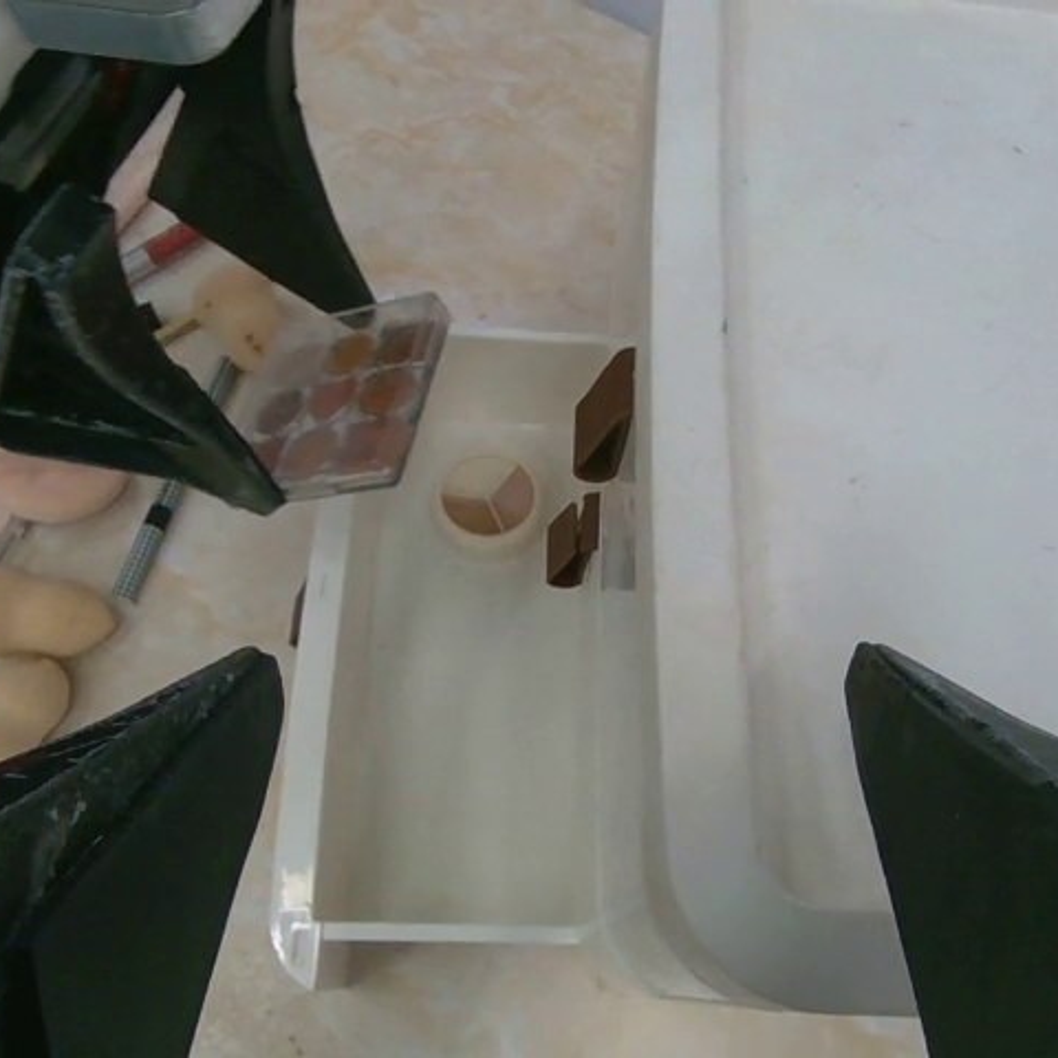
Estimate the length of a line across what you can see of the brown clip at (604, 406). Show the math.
Physical span ≈ 3.1 cm
Edges: (599, 482), (608, 361)
Apparent span = √((608 - 599)² + (482 - 361)²) = 121 px
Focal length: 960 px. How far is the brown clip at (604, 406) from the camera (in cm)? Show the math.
Distance from the camera = focal length × physical span / apparent span = 960 × 3.1 / 121 = 24.6 cm
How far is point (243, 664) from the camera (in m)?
0.132
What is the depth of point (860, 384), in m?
0.207
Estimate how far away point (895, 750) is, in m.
0.128
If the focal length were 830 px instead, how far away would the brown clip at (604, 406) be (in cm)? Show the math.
Distance from the camera = focal length × physical span / apparent span = 830 × 3.1 / 121 = 21.3 cm
